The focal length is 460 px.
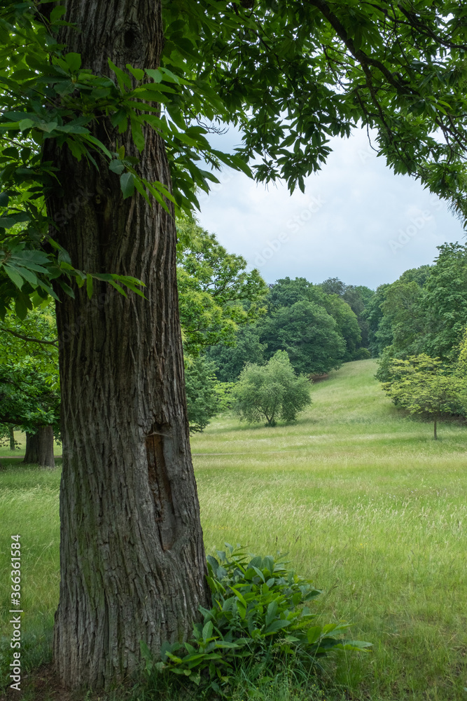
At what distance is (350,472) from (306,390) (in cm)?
2816

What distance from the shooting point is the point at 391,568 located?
4750 mm

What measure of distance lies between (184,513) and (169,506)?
0.11 meters

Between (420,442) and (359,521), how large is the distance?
20838mm

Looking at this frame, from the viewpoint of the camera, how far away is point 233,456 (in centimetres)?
2198

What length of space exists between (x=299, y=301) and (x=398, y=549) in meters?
69.7

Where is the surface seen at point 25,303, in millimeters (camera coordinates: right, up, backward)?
(-1028, 234, -2252)

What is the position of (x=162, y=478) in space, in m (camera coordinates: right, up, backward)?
(-0.44, -0.78, -2.79)

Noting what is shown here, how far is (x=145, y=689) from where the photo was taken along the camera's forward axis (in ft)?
8.07

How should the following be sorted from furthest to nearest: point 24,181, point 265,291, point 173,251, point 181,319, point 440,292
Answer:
point 440,292 → point 265,291 → point 181,319 → point 173,251 → point 24,181

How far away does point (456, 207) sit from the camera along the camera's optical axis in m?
4.57

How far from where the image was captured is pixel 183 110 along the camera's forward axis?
2891 millimetres

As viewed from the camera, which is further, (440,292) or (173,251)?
(440,292)

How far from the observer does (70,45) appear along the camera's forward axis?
8.59ft

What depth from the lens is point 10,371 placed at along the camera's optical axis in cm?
1142

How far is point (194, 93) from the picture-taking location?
2.72 meters

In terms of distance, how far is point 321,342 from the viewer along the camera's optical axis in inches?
2677

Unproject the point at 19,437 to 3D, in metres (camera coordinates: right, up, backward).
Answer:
(-20.37, -8.25, -43.44)

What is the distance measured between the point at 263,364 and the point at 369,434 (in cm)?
3382

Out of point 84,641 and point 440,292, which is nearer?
point 84,641

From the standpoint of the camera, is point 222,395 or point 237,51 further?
point 222,395

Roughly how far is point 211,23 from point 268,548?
192 inches

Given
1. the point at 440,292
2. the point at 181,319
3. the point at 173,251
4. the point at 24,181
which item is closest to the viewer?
the point at 24,181
